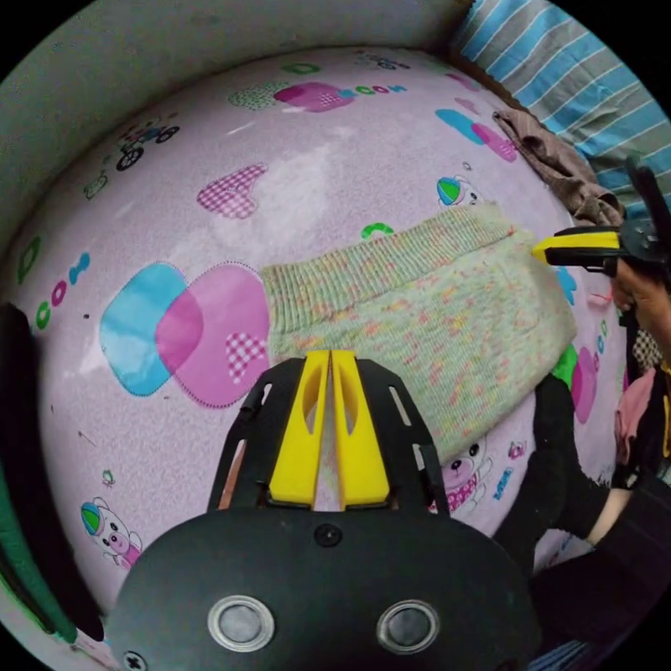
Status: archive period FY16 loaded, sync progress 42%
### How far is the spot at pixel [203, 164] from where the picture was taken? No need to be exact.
0.23 metres

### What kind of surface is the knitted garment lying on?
A pink sheet with cartoon prints

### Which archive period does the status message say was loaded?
The archive period loaded was FY16.

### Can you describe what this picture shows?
A black gripper with yellow jaws points at a folded, speckled knitted garment, while a person at the right holds another yellow-tipped gripper near it.

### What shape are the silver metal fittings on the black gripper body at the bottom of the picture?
They are round.

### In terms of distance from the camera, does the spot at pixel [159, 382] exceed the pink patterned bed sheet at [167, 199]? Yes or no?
No

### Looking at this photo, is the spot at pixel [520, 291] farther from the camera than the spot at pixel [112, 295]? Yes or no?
Yes

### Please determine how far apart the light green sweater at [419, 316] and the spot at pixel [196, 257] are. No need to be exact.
0.23 metres

